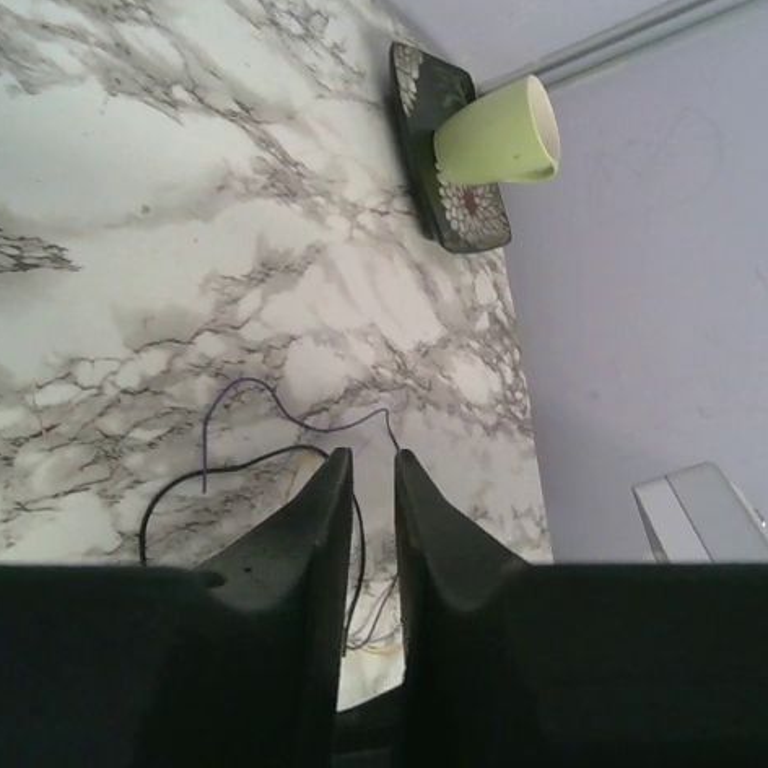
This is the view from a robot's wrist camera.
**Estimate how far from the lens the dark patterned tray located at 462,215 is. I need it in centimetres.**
Its depth is about 65.8 cm.

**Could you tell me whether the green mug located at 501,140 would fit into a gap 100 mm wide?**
Yes

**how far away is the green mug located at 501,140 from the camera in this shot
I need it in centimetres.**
Maybe 58.2 cm.

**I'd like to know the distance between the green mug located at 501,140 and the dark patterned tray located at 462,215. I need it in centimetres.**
roughly 9.4 cm

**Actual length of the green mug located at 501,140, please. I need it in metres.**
Probably 0.119 m.

